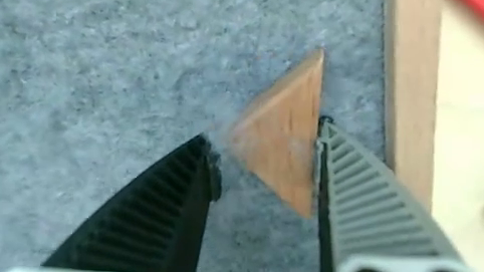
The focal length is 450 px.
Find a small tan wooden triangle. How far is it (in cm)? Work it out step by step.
Position in the image: (280, 127)
Opposite edges: (232, 127), (317, 133)
Size in the image = sqrt((317 - 232)^2 + (133 - 127)^2) = 85 px
Physical size ≈ 2.1 cm
Depth = focal length * physical size / size in the image = 450 * 2.1 / 85 = 11.1 cm
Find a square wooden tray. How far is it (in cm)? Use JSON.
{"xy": [409, 32], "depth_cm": 9.9}
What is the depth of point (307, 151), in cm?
11.0
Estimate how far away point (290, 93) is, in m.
0.103
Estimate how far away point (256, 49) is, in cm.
10.9
